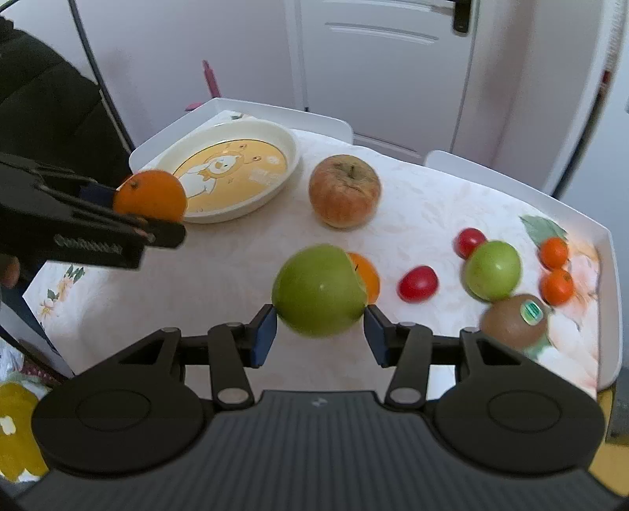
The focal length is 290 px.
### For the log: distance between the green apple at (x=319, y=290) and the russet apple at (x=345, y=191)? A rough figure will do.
About 151 mm.

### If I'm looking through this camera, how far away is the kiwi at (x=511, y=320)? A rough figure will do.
Estimated at 190 mm.

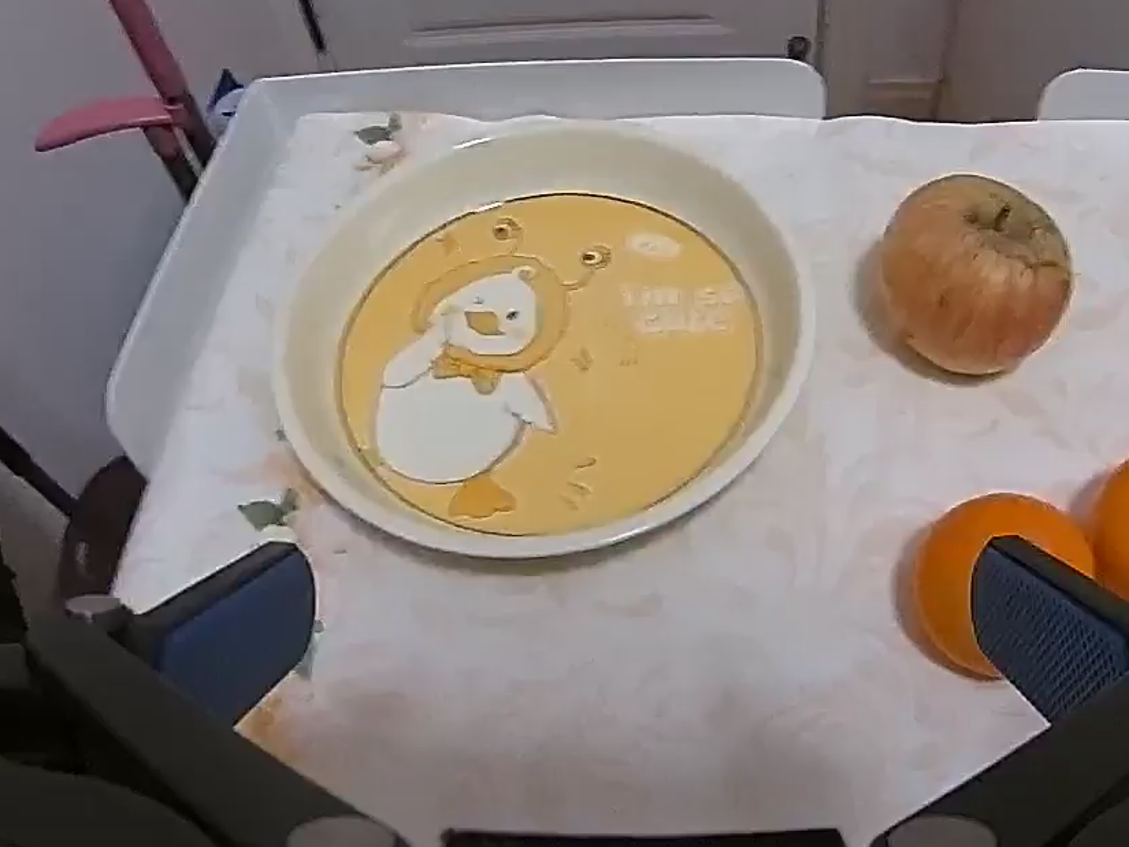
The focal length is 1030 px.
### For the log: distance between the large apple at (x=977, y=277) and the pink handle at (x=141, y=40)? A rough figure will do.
About 499 mm.

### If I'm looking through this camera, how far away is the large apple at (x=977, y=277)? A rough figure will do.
Estimated at 332 mm.

